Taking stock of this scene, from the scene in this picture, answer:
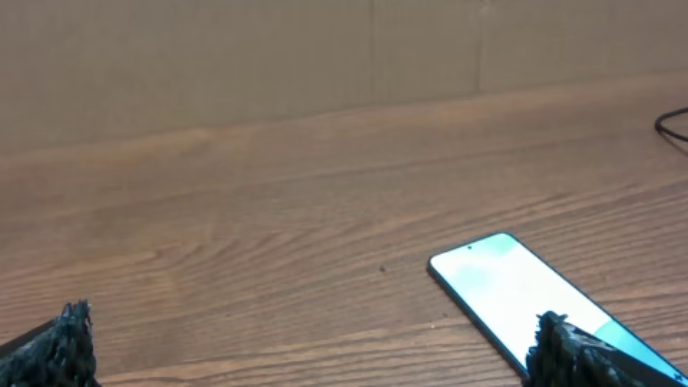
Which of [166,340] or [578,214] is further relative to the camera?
[578,214]

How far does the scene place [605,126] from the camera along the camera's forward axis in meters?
0.54

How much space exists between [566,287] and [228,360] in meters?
0.23

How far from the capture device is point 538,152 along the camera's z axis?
0.50 metres

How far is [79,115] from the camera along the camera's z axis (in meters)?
0.56

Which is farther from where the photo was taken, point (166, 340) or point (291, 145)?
point (291, 145)

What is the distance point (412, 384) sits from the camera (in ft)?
0.91

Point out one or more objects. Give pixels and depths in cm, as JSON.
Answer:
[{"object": "brown cardboard wall", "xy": [288, 16], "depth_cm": 55.3}]

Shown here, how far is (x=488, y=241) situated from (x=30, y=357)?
33.6 centimetres

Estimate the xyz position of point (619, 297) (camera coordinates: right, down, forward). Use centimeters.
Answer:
(18.7, 7.0, 32.7)

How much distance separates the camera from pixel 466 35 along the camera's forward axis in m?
0.61

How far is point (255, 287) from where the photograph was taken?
1.146 feet

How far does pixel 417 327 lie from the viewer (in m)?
0.31

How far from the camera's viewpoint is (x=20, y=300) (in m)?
0.35

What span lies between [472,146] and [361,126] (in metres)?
0.14

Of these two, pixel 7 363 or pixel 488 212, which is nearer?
pixel 7 363

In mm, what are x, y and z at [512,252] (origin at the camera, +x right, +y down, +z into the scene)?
(125, 44, 356)

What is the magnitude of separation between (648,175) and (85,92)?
2.042 feet
